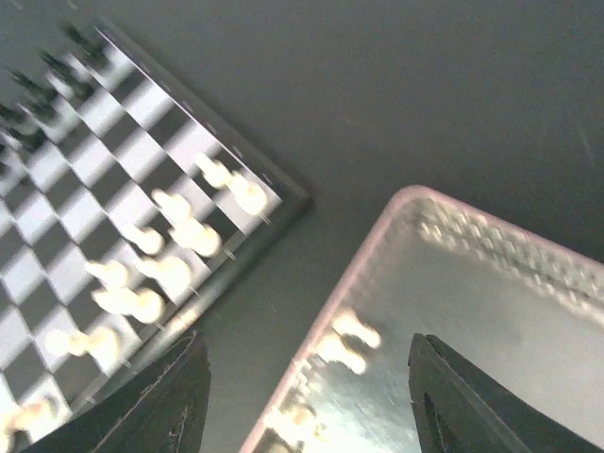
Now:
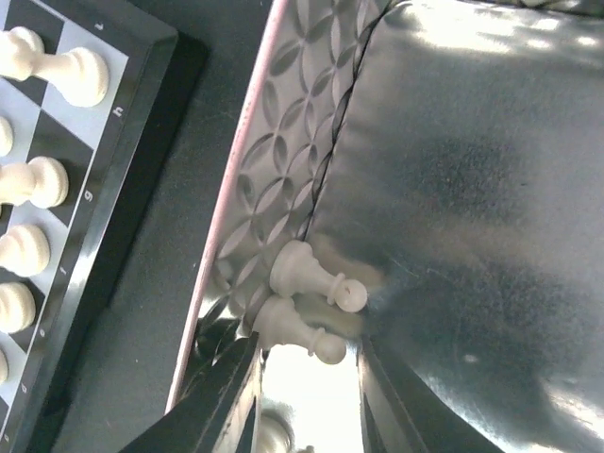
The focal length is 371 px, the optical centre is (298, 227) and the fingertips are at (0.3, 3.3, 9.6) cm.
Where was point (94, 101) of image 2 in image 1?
[256, 212]
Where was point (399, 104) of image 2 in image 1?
[405, 264]
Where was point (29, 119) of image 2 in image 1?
[203, 204]
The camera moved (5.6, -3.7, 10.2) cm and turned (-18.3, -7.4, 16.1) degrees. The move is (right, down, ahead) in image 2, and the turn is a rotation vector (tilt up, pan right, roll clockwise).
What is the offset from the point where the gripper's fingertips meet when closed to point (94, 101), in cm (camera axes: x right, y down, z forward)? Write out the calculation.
Match in image 1: (256, 212)
Lens distortion: small
Without the rotation = (256, 212) rotated by (18.3, 7.4, -16.1) degrees = (283, 96)
Shift in x = 283 - 94 = 189 px
Pixels from centre = 283 - 298 = -15 px
Depth = (focal length · move right - pixels from centre · move ahead) / shift = (371 · 5.6 - (-15) · 10.2) / 189 = (2077.6 - (-153)) / 189 = 2230.6 / 189 = 11.8 cm
Right of the camera = (x - centre x) · depth / focal length = (94 - 298) · 11.8 / 371 = -6.5 cm
Down from the camera = (y - centre y) · depth / focal length = (101 - 227) · 11.8 / 371 = -4.0 cm
From the fingertips = (right, down, depth) - fingertips = (-6.5, -4.0, 11.8) - (0.3, 3.3, 9.6) = (-6.8, -7.3, 2.2) cm
Between the fingers? no
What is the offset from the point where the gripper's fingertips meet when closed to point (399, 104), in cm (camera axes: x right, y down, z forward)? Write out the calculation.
Match in image 1: (405, 264)
Lens distortion: small
Without the rotation = (405, 264) rotated by (18.3, 7.4, -16.1) degrees = (453, 103)
Shift in x = 453 - 399 = 54 px
Pixels from centre = 453 - 298 = 155 px
Depth = (focal length · move right - pixels from centre · move ahead) / shift = (371 · 5.6 - 155 · 10.2) / 54 = (2077.6 - 1581) / 54 = 496.6 / 54 = 9.2 cm
Right of the camera = (x - centre x) · depth / focal length = (399 - 298) · 9.2 / 371 = 2.5 cm
Down from the camera = (y - centre y) · depth / focal length = (104 - 227) · 9.2 / 371 = -3.1 cm
From the fingertips = (right, down, depth) - fingertips = (2.5, -3.1, 9.2) - (0.3, 3.3, 9.6) = (2.2, -6.4, -0.4) cm
Between the fingers? no
